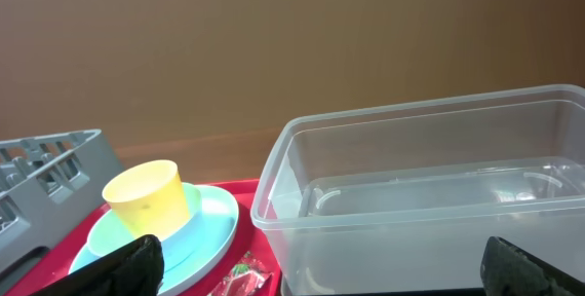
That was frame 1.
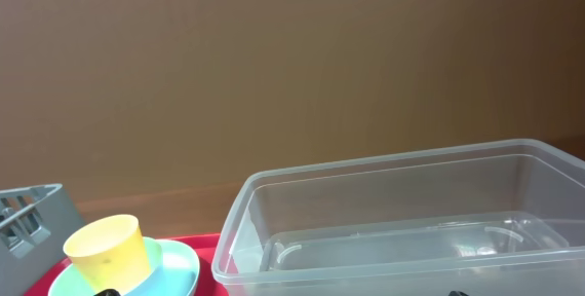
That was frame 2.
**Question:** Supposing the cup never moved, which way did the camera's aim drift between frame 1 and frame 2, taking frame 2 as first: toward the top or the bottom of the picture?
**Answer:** the bottom

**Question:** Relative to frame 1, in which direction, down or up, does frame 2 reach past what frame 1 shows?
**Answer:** up

